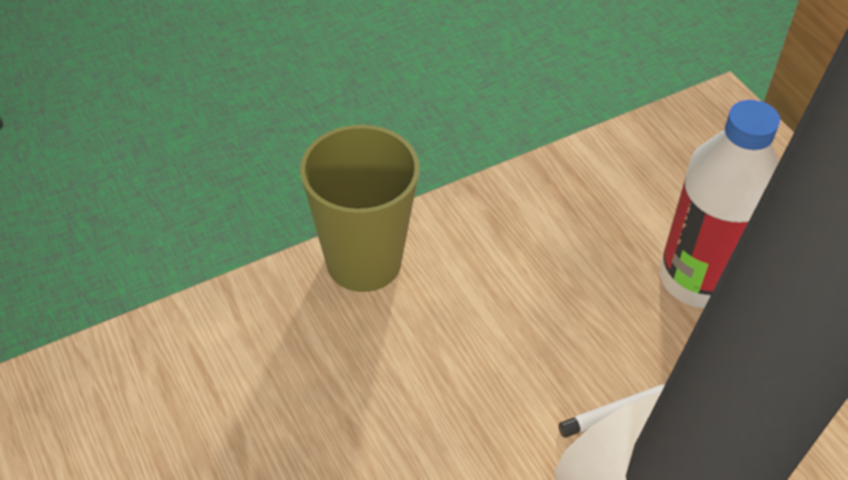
1. how far away is pixel (265, 43) from the camera in this shot
[cm] Just the number.
218.6
2. How far would I have to move to get from the bottle seen at (718, 201) to the cup seen at (361, 183) in a straight line? [cm] Just the number.
23.9
3. Depth reading at the bottle seen at (718, 201)? [cm] Just the number.
69.0
4. Give me the direct distance from pixel (161, 84) to pixel (360, 179). [cm] Just the number.
143.7
5. Depth-wise, which is further back, pixel (161, 84) or pixel (692, 175)?
pixel (161, 84)
6. So how far away from us is the cup seen at (361, 183) in this picture? [cm] Just the number.
77.1
7. Of pixel (398, 154) and pixel (800, 250), is the latter farther from the camera? Yes or no?
No.
8. Based on this photo, what's the distance between pixel (398, 154) and pixel (335, 245)? [cm] Just the number.
7.3
